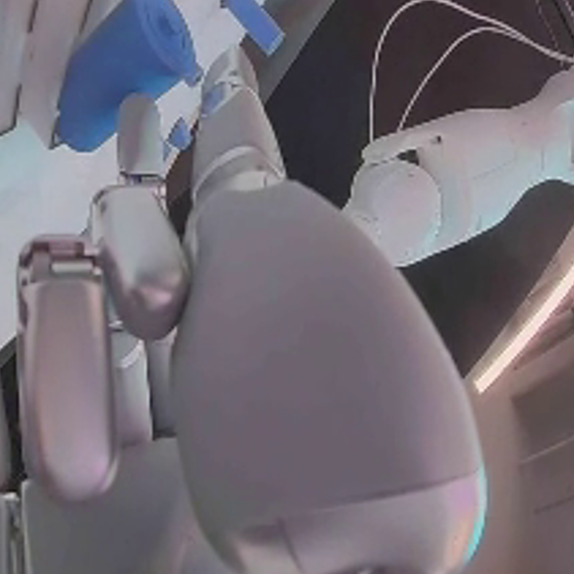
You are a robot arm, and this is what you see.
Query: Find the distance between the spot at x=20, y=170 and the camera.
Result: 142 millimeters
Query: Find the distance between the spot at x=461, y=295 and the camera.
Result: 1127 millimeters
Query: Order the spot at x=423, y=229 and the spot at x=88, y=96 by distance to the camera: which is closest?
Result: the spot at x=88, y=96
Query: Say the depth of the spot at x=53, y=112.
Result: 115 millimeters
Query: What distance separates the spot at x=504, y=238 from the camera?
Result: 1047 millimeters
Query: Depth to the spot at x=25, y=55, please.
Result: 87 millimeters
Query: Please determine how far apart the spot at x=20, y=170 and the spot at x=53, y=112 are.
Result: 47 millimeters
